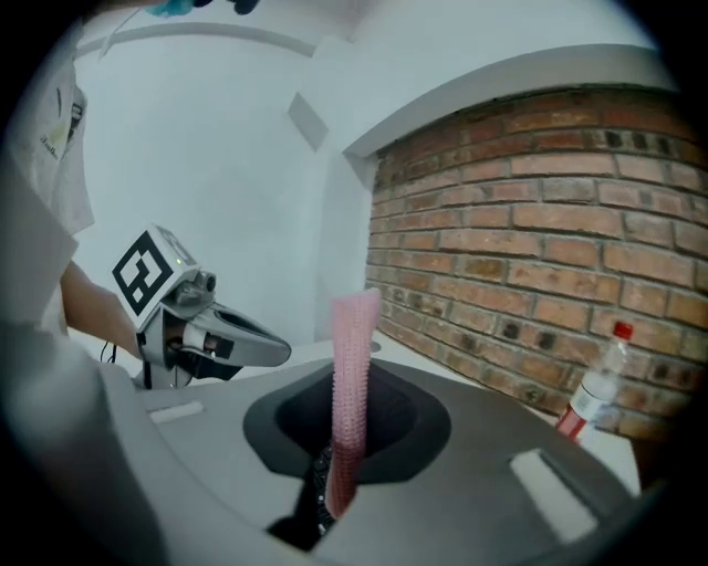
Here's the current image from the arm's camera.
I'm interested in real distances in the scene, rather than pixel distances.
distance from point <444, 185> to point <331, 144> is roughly 43.9 centimetres
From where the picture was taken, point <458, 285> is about 36.8 centimetres away.
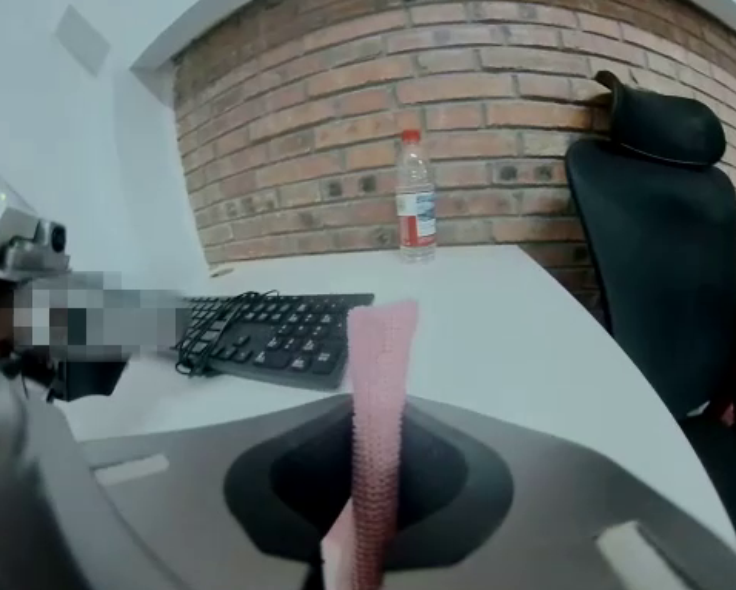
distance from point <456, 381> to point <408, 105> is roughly 48.9 centimetres
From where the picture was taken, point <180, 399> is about 17.7 centimetres away.
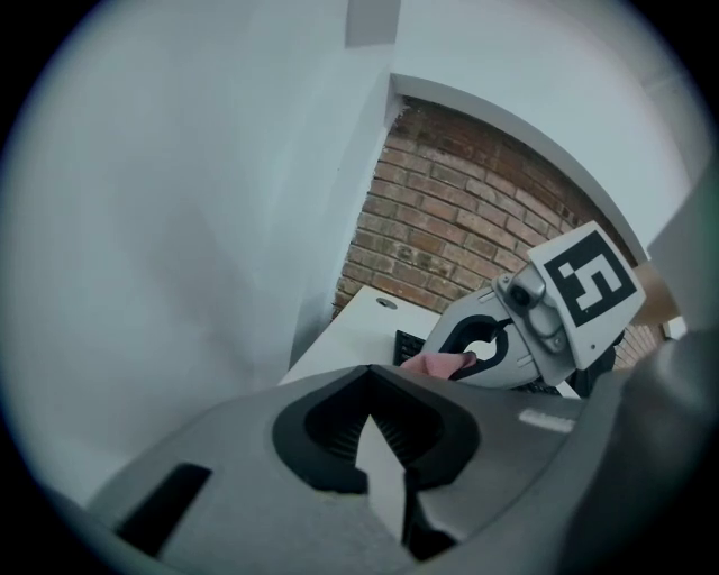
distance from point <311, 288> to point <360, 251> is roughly 21.2 centimetres
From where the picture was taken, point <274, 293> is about 41.6 centimetres away.
